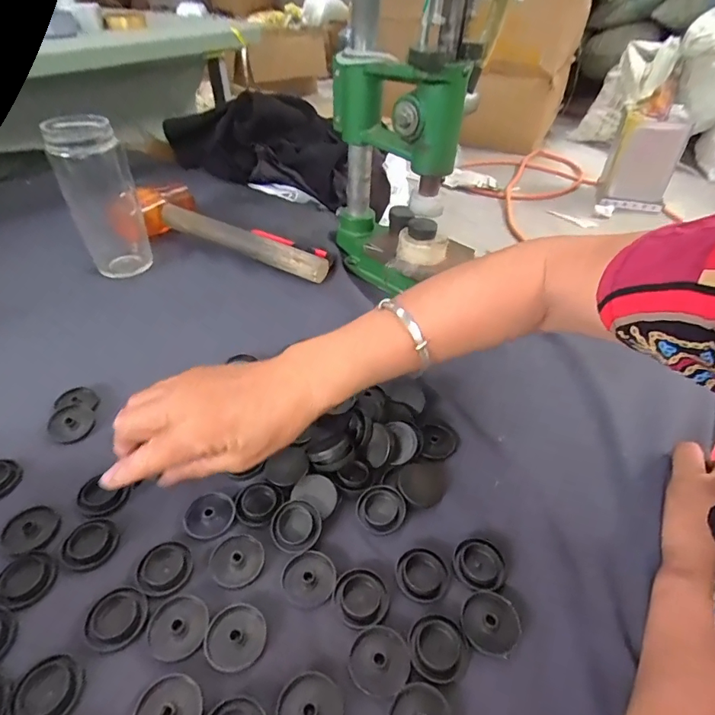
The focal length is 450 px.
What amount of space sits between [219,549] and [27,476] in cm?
16.2

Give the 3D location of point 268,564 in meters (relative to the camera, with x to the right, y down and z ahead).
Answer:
(-0.056, 0.130, 0.280)

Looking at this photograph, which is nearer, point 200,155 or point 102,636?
point 102,636

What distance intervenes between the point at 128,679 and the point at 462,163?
2.425 m

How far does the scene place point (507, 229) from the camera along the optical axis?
5.917ft

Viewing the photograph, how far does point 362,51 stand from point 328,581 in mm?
482

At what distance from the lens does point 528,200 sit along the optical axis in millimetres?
1992

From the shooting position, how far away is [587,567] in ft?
0.950

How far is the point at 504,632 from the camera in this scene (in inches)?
9.99

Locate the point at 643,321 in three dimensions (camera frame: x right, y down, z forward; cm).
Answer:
(16.6, -2.1, 25.8)

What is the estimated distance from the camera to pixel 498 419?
0.374 m

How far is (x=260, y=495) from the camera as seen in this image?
12.38 inches

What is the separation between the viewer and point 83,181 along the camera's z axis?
1.518 ft

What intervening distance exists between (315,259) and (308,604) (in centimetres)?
35.9

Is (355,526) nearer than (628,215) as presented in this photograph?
Yes

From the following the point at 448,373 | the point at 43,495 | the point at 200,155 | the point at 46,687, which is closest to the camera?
the point at 46,687

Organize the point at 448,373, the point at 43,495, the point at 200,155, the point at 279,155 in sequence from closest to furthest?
the point at 43,495 → the point at 448,373 → the point at 279,155 → the point at 200,155

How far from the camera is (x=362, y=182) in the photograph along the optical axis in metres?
0.539

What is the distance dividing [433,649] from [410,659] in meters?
0.014

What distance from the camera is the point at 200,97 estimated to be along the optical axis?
3.220 feet

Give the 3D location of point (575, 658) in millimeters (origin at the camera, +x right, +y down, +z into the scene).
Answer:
(122, 168, 249)

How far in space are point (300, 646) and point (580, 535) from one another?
19.6 cm

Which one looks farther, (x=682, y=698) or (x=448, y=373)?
(x=448, y=373)
